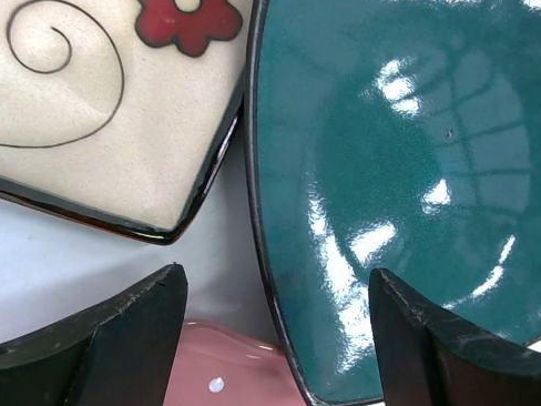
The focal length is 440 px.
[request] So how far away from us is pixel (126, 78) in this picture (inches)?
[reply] 6.2 in
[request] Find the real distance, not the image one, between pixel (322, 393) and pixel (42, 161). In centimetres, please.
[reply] 13.3 cm
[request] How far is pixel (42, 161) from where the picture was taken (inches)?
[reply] 5.9 in
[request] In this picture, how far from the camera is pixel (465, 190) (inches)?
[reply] 7.9 in
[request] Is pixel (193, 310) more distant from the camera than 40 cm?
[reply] no
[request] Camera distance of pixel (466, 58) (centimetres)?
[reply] 19.2 cm
